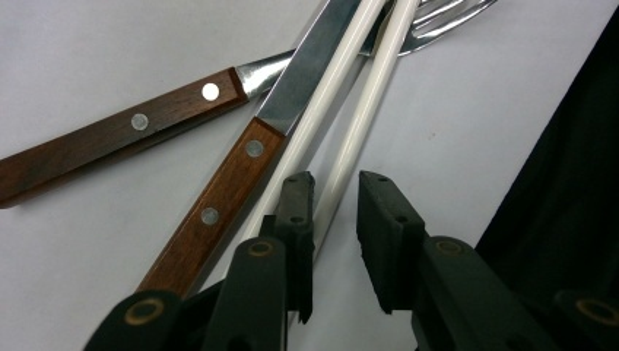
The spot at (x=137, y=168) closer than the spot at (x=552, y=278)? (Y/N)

Y.

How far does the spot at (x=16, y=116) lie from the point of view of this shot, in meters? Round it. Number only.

0.12

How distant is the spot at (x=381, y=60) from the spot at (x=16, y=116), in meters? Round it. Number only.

0.14

